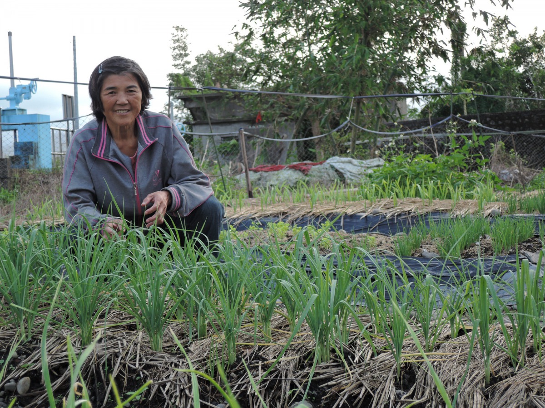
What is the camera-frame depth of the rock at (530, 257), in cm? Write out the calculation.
Edge pixels: (520, 251), (539, 255)
Physical size parallel to the image plane ≈ 10.4 cm
Apparent size = sqrt((539 - 520)^2 + (255 - 251)^2) = 19 px
Focal length ≈ 480 px
Depth = focal length * physical size / apparent size = 480 * 10.4 / 19 = 262.7 cm
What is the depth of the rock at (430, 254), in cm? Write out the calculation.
Edge pixels: (422, 250), (438, 256)
Physical size parallel to the image plane ≈ 10.1 cm
Apparent size = sqrt((438 - 422)^2 + (256 - 250)^2) = 17 px
Depth = focal length * physical size / apparent size = 480 * 10.1 / 17 = 285.2 cm
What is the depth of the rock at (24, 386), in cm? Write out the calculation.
Edge pixels: (23, 376), (23, 394)
Physical size parallel to the image plane ≈ 4.5 cm
Apparent size = 394 - 376 = 18 px
Depth = focal length * physical size / apparent size = 480 * 4.5 / 18 = 120.0 cm
